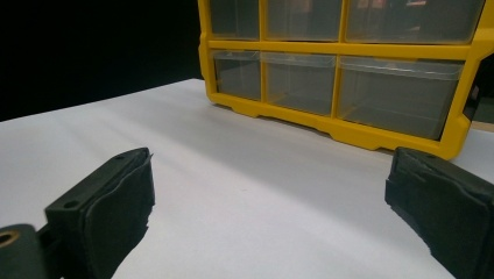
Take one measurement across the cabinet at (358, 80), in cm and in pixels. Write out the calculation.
Actual size: about 38.6 cm
Endpoints: (204, 80), (473, 80)
Apparent size = 473 - 204 = 269 px
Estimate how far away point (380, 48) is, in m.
0.264
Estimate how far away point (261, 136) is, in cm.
35.8
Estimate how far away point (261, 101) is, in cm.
41.2
